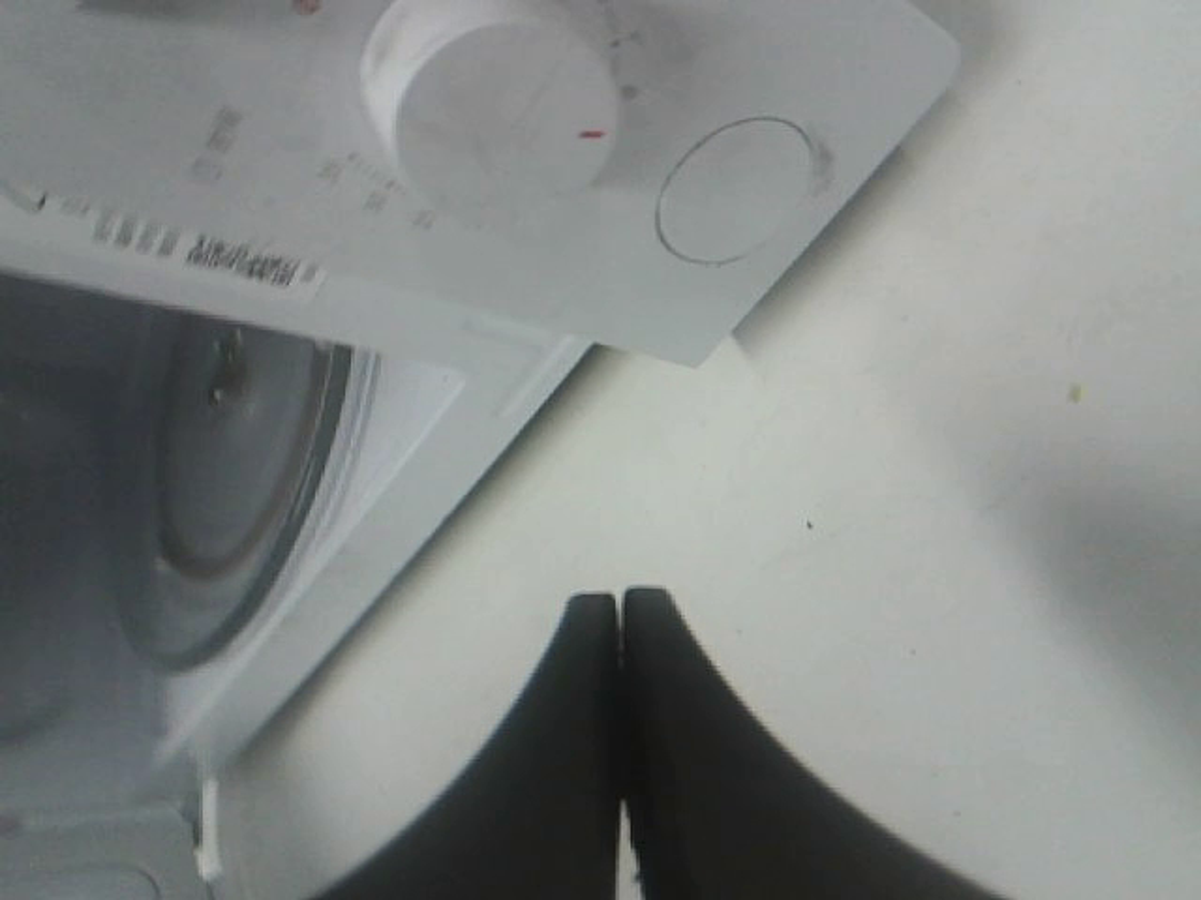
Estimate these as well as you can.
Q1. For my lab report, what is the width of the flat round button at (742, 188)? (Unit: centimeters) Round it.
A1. about 3 centimeters

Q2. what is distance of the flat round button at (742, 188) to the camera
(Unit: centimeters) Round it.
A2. about 19 centimeters

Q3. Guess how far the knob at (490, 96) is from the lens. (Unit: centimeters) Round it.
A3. about 14 centimeters

